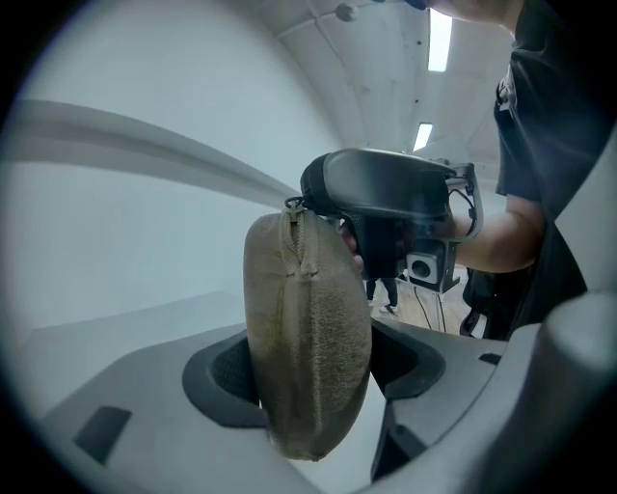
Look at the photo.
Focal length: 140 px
camera depth of the surface at (319, 130) = 1.75 metres
the surface at (350, 145)-the surface at (323, 128) closer to camera = the surface at (323, 128)
the surface at (203, 161) or the surface at (292, 164) in front = the surface at (203, 161)
the surface at (187, 167) depth value = 0.59 metres
Distance (the surface at (187, 167), the surface at (350, 145)) = 3.49 metres
the surface at (216, 294) camera range = 0.72 metres
